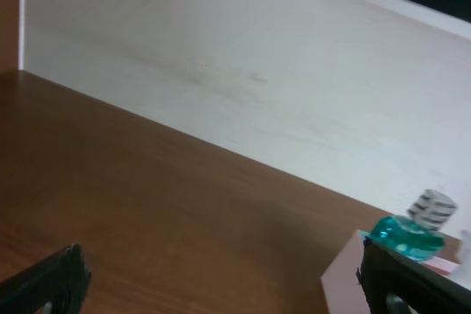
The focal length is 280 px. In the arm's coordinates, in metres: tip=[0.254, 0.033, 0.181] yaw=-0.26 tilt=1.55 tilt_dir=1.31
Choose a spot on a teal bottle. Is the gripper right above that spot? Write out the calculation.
Teal bottle: at (409, 235)
Spot straight below the gripper: below the picture
Error right in the picture ≈ 0.224 m
Error up in the picture ≈ 0.157 m
Picture right, in the arm's axes = (cos(yaw), sin(yaw)) = (cos(-0.26), sin(-0.26)) = (0.966, -0.257)
Picture up, in the arm's axes = (-sin(yaw), cos(yaw)) = (0.257, 0.966)
Move = error right * picture right + error up * picture up = 0.224 * (0.966, -0.257) + 0.157 * (0.257, 0.966) = (0.257, 0.094) m
Goal = tip + move = (0.254, 0.033) + (0.257, 0.094) = (0.511, 0.127) m
Distance to move = sqrt(0.257^2 + 0.094^2) = 0.274 m
Lined up (within 0.02 m)? 0.274 >= 0.02, so no
